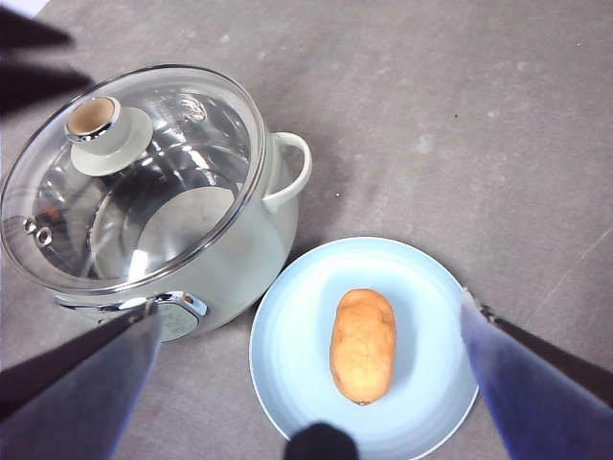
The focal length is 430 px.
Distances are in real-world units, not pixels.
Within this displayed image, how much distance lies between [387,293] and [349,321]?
7.5cm

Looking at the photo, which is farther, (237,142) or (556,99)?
(556,99)

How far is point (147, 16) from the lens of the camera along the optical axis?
2.413ft

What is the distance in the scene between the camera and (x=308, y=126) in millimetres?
543

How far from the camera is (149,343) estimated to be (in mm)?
107

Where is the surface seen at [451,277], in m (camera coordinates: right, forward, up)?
(0.123, 0.387, -0.044)

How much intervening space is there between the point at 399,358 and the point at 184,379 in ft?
0.666

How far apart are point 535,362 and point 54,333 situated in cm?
50.3

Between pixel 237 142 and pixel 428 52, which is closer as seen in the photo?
pixel 237 142

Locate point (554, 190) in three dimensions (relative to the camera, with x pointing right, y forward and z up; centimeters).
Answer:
(24.1, 43.6, 3.9)

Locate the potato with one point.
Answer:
[363,346]

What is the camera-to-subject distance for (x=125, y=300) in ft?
1.068

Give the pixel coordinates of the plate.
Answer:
[288, 356]

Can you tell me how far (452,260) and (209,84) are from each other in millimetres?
291

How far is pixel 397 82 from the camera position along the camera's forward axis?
55.1 cm

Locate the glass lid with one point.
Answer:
(145,183)

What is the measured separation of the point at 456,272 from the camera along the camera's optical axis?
0.414 metres

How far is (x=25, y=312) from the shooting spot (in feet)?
1.581

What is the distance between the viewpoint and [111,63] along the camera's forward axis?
27.03 inches
